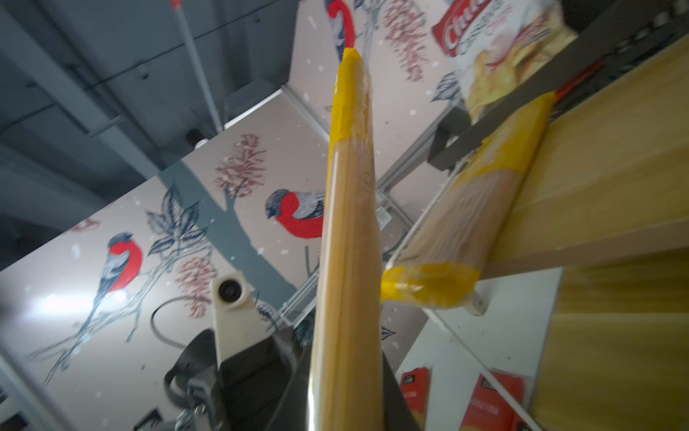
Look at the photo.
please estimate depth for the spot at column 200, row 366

~11 in

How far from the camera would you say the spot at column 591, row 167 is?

~6 in

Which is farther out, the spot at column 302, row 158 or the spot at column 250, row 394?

The spot at column 302, row 158

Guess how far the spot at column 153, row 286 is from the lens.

~27 in

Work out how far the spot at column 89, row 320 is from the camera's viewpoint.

~25 in

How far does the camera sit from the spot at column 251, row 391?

~8 in

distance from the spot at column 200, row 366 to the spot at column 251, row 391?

~4 in

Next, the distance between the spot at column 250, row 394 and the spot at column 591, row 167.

~12 in

